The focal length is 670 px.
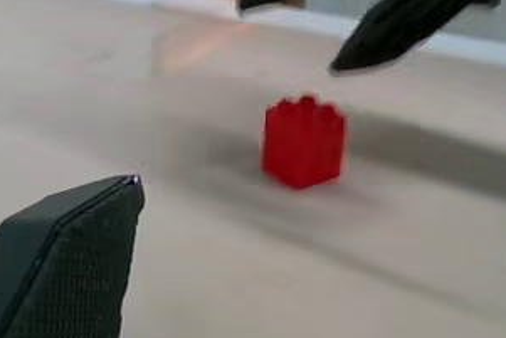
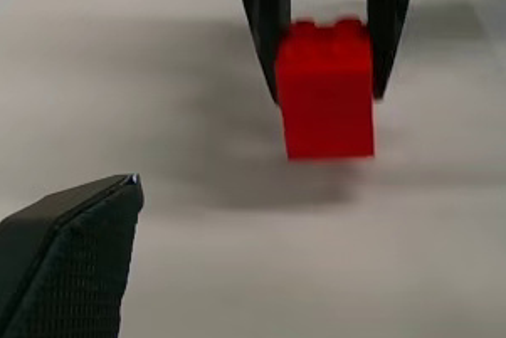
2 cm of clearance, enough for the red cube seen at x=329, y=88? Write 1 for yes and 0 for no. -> 0
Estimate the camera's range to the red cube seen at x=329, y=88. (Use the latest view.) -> It's about 22.2 cm away.
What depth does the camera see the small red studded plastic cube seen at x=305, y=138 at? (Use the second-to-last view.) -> I'd estimate 32.7 cm.
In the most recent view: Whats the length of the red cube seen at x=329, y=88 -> About 4.7 cm.
